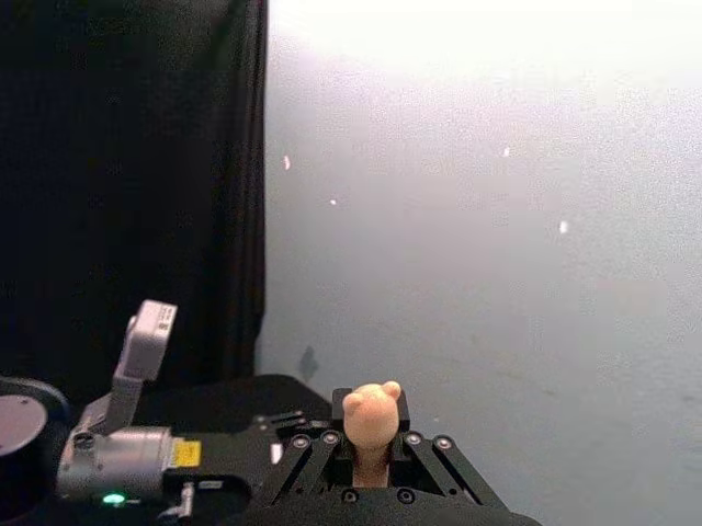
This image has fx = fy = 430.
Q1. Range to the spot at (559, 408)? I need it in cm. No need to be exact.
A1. I'd estimate 46 cm.

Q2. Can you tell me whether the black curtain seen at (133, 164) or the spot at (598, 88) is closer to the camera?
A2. The spot at (598, 88) is closer.

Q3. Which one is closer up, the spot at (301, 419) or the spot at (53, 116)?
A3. The spot at (301, 419), it seems.

